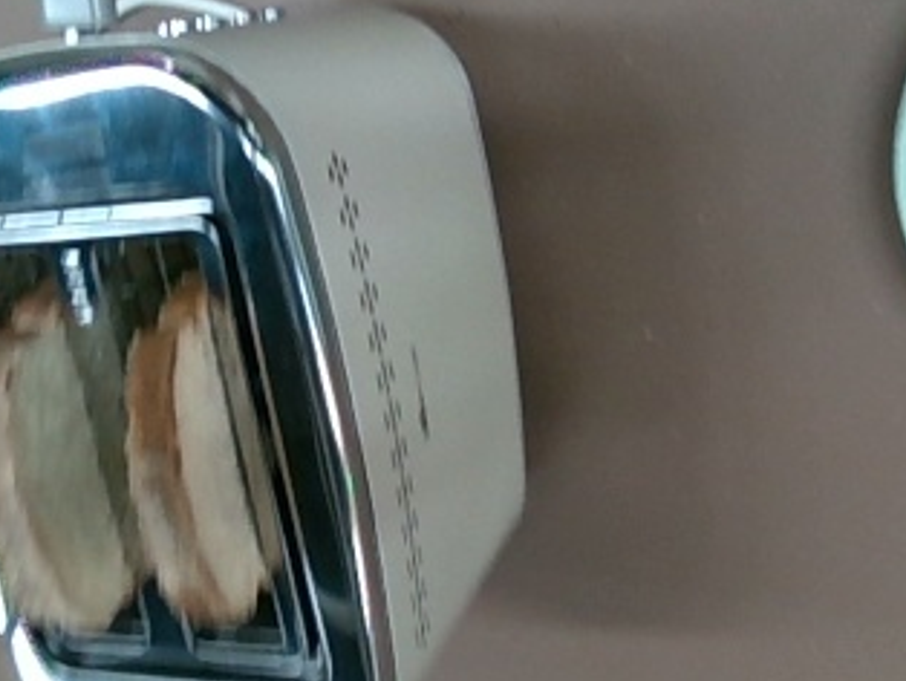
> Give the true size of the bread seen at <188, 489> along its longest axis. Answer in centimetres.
9.2 centimeters
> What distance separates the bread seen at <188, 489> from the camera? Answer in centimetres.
30.9 centimeters
